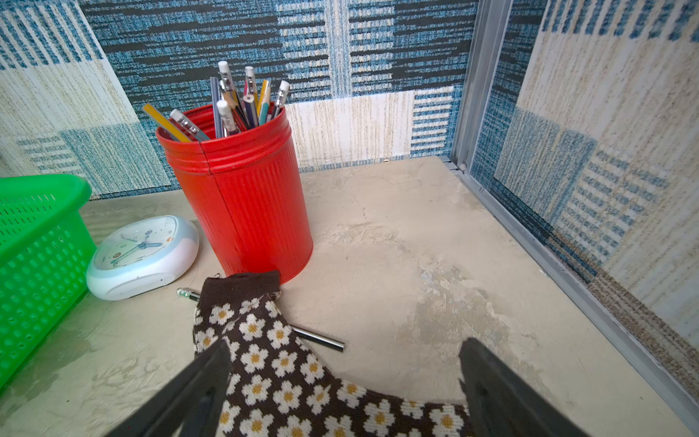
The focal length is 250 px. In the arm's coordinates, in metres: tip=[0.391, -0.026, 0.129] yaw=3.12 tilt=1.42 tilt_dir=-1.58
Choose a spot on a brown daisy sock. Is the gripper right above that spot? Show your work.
Brown daisy sock: at (287, 378)
Going straight down, the gripper lands: below the picture
Error right in the picture ≈ -0.056 m
Error up in the picture ≈ 0.043 m
Picture right, in the arm's axes = (cos(yaw), sin(yaw)) = (cos(3.12), sin(3.12)) = (-1.000, 0.022)
Picture up, in the arm's axes = (-sin(yaw), cos(yaw)) = (-0.022, -1.000)
Move = error right × picture right + error up × picture up = -0.056 × (-1.000, 0.022) + 0.043 × (-0.022, -1.000) = (0.055, -0.044) m
Target = tip + move = (0.391, -0.026) + (0.055, -0.044) = (0.446, -0.070) m
Distance to move = √(0.055² + (-0.044)²) = 0.070 m
Lined up (within 0.02 m)? 0.070 ≥ 0.02, so no
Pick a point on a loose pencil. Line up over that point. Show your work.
Loose pencil: at (322, 341)
Going straight down, the gripper lands: below the picture
Error right in the picture ≈ -0.031 m
Error up in the picture ≈ 0.071 m
Picture right, in the arm's axes = (cos(yaw), sin(yaw)) = (cos(3.12), sin(3.12)) = (-1.000, 0.022)
Picture up, in the arm's axes = (-sin(yaw), cos(yaw)) = (-0.022, -1.000)
Move = error right × picture right + error up × picture up = -0.031 × (-1.000, 0.022) + 0.071 × (-0.022, -1.000) = (0.029, -0.072) m
Target = tip + move = (0.391, -0.026) + (0.029, -0.072) = (0.420, -0.098) m
Distance to move = √(0.029² + (-0.072)²) = 0.078 m
Lined up to begin with (within 0.02 m)? 0.078 ≥ 0.02, so no
